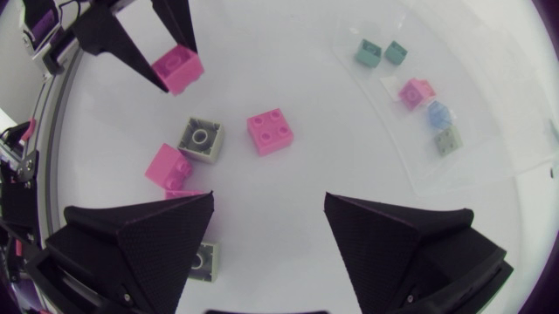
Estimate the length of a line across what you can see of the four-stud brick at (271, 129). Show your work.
Actual size ≈ 3.4 cm
Opposite edges: (251, 139), (287, 123)
Apparent size = sqrt((287 - 251)^2 + (139 - 123)^2) = 39 px
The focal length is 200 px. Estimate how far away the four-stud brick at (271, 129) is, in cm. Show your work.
Distance = focal length * actual size / apparent size = 200 * 3.4 / 39 = 17.4 cm
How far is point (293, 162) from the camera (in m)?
0.18
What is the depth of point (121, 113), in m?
0.18
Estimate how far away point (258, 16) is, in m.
0.27
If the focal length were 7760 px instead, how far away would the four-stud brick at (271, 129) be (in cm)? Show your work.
Distance = focal length * actual size / apparent size = 7760 * 3.4 / 39 = 676.5 cm
